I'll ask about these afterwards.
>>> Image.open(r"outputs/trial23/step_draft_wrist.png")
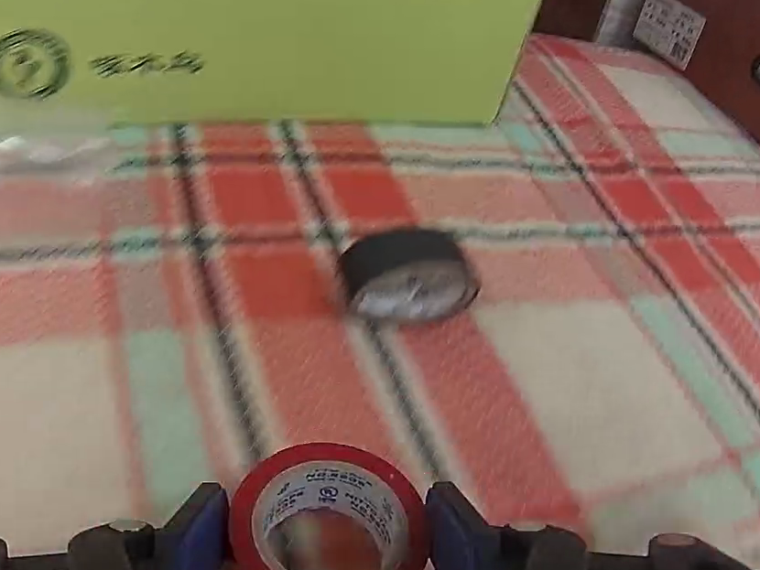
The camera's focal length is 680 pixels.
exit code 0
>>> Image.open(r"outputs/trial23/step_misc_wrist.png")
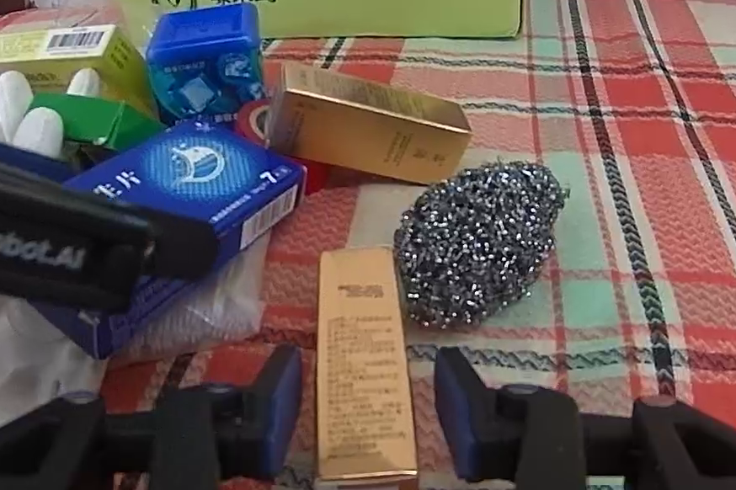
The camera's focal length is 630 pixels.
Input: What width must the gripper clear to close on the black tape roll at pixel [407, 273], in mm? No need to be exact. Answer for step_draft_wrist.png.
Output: To fit around the black tape roll at pixel [407, 273], the fingers should spread 44 mm.
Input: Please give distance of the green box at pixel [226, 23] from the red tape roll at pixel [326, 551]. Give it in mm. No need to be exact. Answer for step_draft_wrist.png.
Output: The 3D distance between the green box at pixel [226, 23] and the red tape roll at pixel [326, 551] comes to 207 mm.
